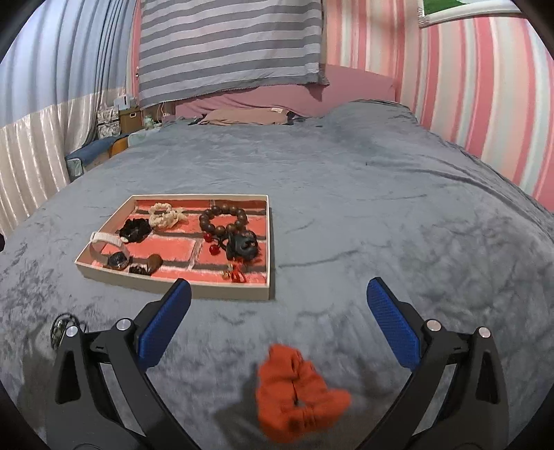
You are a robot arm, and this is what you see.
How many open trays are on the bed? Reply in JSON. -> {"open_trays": 1}
what is distance of the spot near <152, 263> to the camera
Measure in meters. -> 0.290 meters
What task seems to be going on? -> It looks like small accessories are being sorted into or out of a compartment box.
From where this photo was taken, how far away is the surface at <283, 101>, in meters? -> 1.581 meters
Please determine how far apart the spot near <235, 275> and the grey bedspread near <398, 208> are. Measure in meters. -> 0.356 meters
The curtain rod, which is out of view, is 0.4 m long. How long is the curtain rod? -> The curtain rod is 0.4 m long.
Report the depth value at the spot near <235, 275>. Measure in meters. -> 0.289 meters
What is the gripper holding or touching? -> The gripper doesn't seem to be holding anything, though a dark scrunchie-like item lies right by its left arm and may be touching it.
